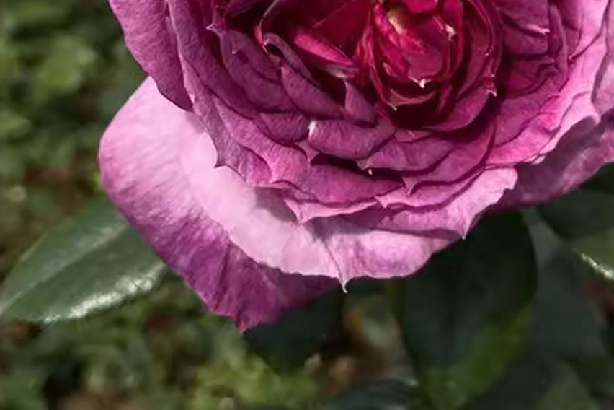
Quick question, how long is the ruffled rose petal at (233, 217) in centimeters?
=> Looks like 5.1 centimeters.
